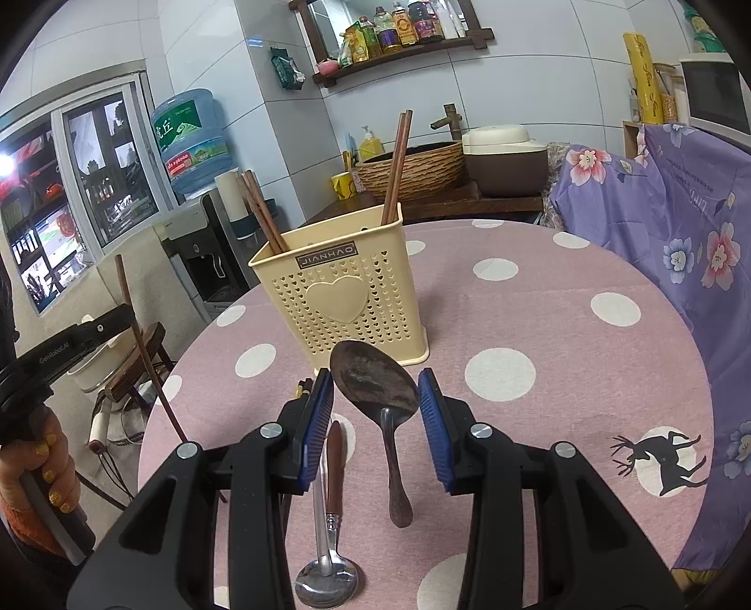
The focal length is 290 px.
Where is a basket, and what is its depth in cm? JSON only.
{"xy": [342, 282], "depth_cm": 24.5}
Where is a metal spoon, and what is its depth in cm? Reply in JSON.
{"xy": [374, 382], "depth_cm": 11.0}
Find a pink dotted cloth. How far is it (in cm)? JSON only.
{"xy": [595, 369], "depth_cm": 21.4}
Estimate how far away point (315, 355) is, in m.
0.304
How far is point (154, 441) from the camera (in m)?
0.280
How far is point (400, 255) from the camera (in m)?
0.231
